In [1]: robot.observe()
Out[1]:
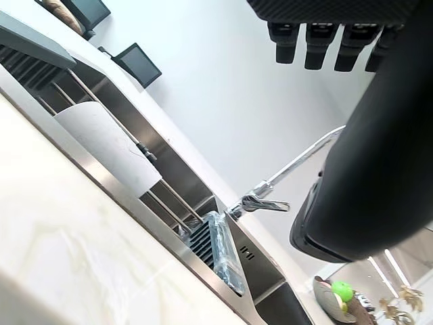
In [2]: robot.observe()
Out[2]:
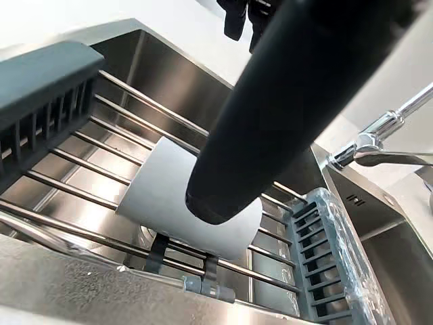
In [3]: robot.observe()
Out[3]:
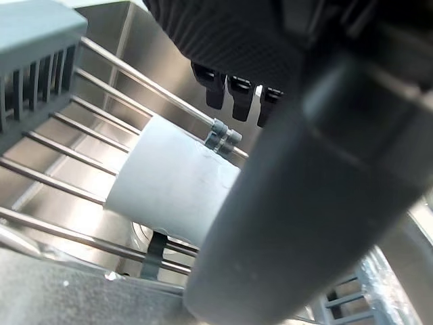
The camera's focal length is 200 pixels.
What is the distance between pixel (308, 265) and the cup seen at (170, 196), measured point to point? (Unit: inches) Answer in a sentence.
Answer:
The 3D distance between pixel (308, 265) and the cup seen at (170, 196) comes to 3.2 inches.
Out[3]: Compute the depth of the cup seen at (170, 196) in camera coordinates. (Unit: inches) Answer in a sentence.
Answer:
Measured from the camera, the cup seen at (170, 196) is 4.6 inches away.
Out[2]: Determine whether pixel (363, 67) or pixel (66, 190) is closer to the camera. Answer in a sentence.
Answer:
Of pixel (66, 190) and pixel (363, 67), the one nearer the lens is pixel (363, 67).
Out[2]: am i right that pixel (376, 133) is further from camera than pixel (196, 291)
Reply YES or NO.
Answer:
YES.
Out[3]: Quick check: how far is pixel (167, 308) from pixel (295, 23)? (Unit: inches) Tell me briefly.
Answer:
Straight-line distance, pixel (167, 308) to pixel (295, 23): 5.2 inches.
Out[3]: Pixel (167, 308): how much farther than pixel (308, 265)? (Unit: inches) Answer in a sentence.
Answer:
Depth-wise, pixel (167, 308) exceeds pixel (308, 265) by 1.9 inches.
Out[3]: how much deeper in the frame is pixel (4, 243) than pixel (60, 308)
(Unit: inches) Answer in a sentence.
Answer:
How much farther pixel (4, 243) is than pixel (60, 308) from the camera: 1.0 inches.
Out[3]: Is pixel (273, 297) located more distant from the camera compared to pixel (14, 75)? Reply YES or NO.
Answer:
NO.
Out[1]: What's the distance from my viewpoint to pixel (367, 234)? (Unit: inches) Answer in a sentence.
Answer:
From where the picture was taken, pixel (367, 234) is about 3.6 inches away.
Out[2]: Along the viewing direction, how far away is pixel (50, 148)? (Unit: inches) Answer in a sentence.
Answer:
The photo places pixel (50, 148) at a depth of 3.6 inches.
